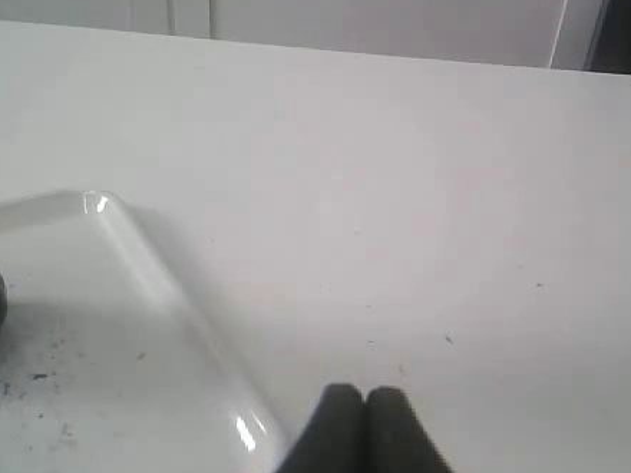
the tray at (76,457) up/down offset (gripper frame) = 0.11 metres down
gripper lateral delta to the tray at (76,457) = 0.12 metres left
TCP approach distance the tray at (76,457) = 0.14 metres
